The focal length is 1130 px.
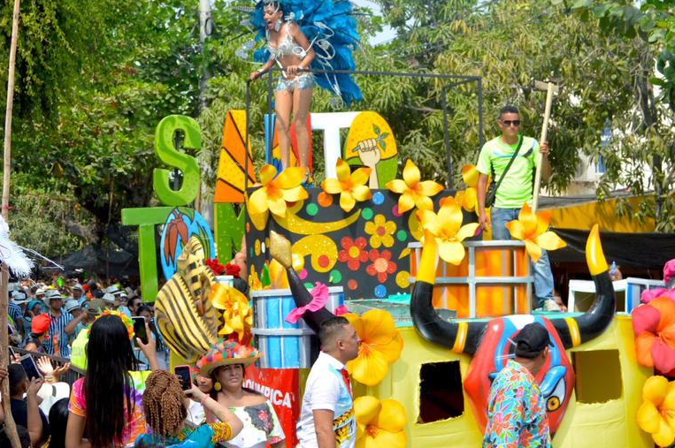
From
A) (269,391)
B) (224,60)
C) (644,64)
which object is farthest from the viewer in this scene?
(224,60)

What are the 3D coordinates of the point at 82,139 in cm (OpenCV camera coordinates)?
(-599, -200, 2630)

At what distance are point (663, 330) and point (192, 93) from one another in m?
21.1

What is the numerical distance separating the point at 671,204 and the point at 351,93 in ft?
30.1

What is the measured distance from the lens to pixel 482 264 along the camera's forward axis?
9146 mm

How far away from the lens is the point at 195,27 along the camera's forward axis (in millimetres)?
28650

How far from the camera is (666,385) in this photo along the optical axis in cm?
922

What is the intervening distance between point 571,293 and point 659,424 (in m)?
1.94

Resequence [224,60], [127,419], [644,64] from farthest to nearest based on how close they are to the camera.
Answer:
[224,60], [644,64], [127,419]

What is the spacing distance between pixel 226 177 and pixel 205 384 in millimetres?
6001

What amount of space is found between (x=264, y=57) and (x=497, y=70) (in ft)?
31.9

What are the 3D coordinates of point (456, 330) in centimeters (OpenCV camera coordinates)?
(89, 79, 853)

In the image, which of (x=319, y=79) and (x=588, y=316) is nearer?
(x=588, y=316)

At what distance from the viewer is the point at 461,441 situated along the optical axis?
870cm

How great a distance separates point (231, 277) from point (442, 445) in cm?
378

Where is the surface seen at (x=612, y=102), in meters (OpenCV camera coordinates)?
(4.60, -2.05, 19.21)

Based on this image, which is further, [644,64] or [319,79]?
[644,64]

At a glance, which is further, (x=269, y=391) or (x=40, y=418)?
(x=269, y=391)

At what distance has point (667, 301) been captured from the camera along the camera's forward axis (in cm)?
925

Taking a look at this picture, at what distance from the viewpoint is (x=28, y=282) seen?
96.9 feet

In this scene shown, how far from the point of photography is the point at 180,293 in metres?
9.94

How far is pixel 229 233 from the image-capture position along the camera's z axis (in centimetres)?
1376

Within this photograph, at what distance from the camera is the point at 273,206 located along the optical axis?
956 centimetres
